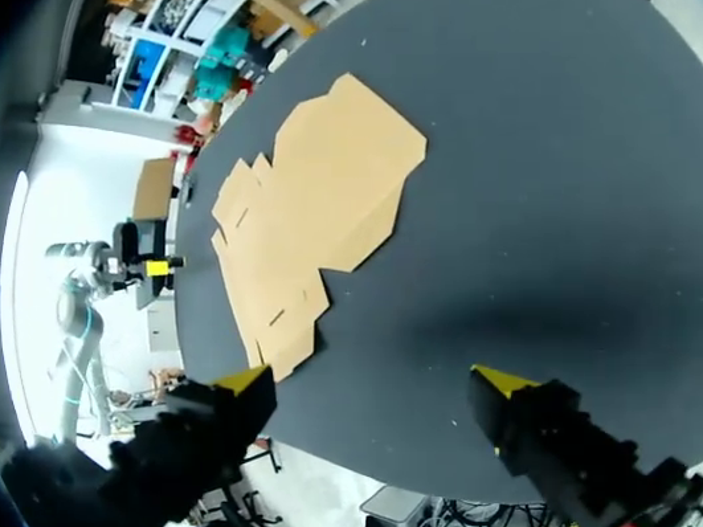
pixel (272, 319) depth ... 378 millimetres
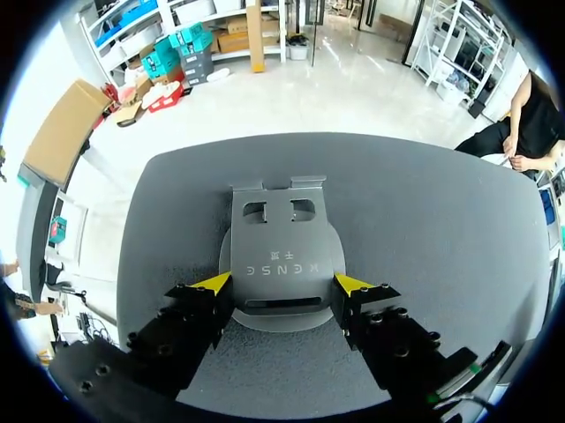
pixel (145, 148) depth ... 1136 millimetres
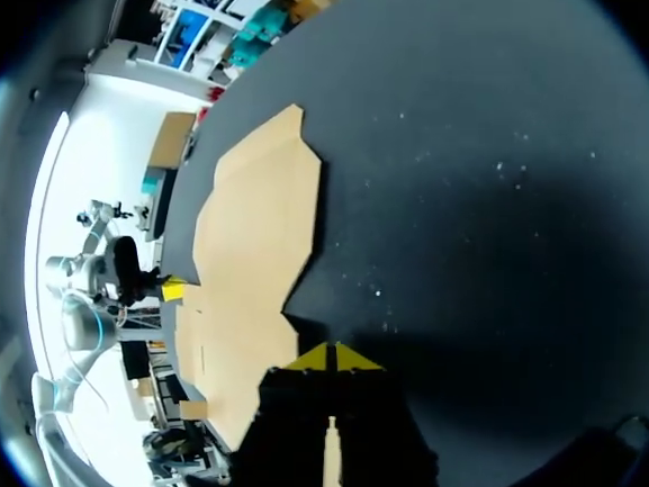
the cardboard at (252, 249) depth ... 203 millimetres
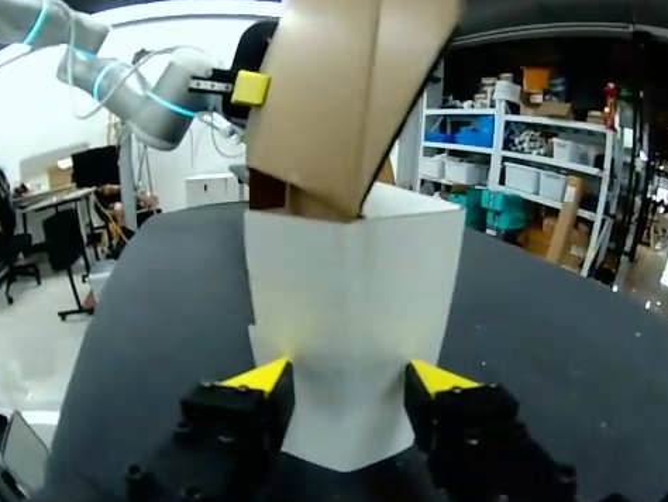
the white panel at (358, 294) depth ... 78 millimetres
